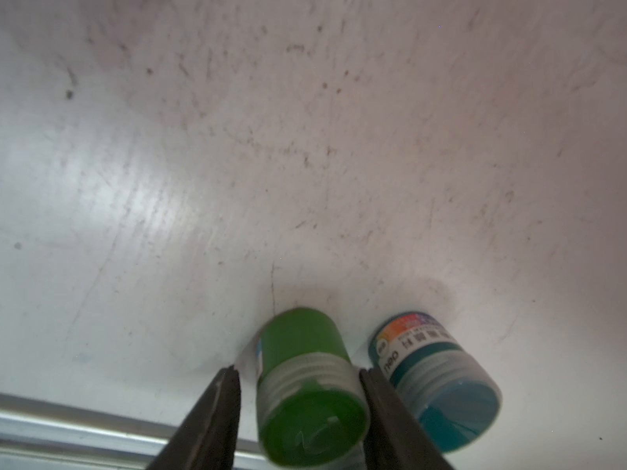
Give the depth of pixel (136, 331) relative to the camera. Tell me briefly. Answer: The camera is separated from pixel (136, 331) by 9.2 cm.
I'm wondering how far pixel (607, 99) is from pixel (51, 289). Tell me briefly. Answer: A straight line from pixel (51, 289) to pixel (607, 99) would be 20.5 cm long.
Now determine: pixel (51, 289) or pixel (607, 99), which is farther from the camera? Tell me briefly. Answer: Between pixel (51, 289) and pixel (607, 99), the more distant from the lens is pixel (607, 99).
